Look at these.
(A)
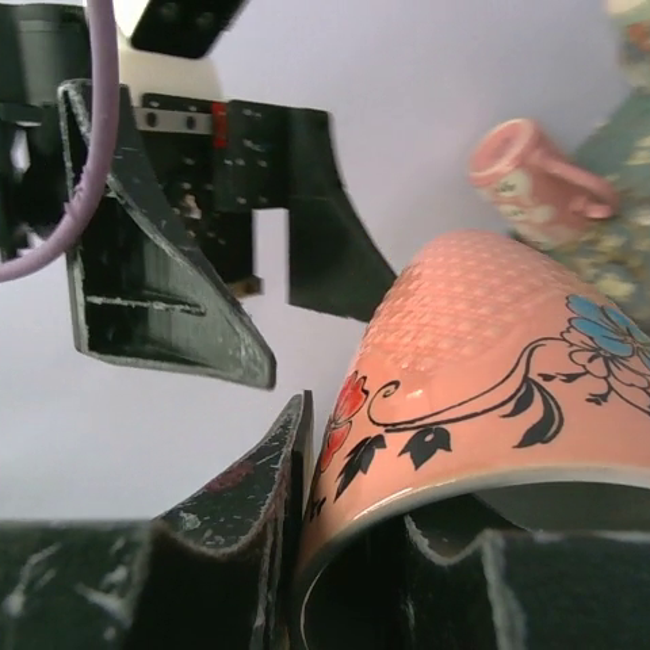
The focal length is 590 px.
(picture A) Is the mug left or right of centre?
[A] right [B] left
A

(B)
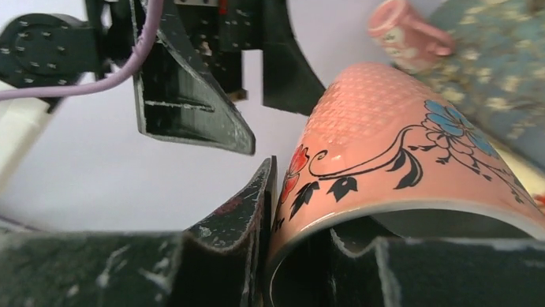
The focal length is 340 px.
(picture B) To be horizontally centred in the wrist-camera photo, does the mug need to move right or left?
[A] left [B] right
A

